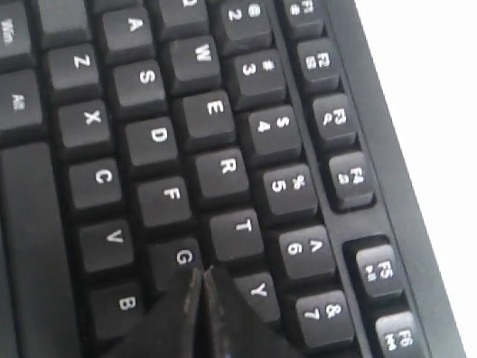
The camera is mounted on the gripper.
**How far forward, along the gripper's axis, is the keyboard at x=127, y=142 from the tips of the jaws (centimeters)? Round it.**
about 3 cm

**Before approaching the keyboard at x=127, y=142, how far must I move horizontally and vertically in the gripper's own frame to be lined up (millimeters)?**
left: 22 mm, then up: 43 mm

